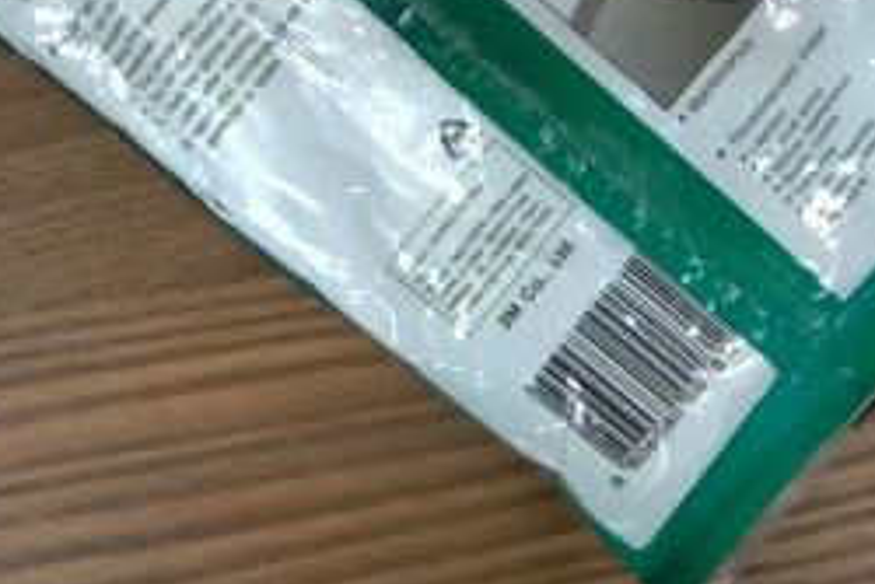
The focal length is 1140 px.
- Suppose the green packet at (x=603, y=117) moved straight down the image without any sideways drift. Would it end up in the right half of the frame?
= yes
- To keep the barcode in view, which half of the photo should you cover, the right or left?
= left
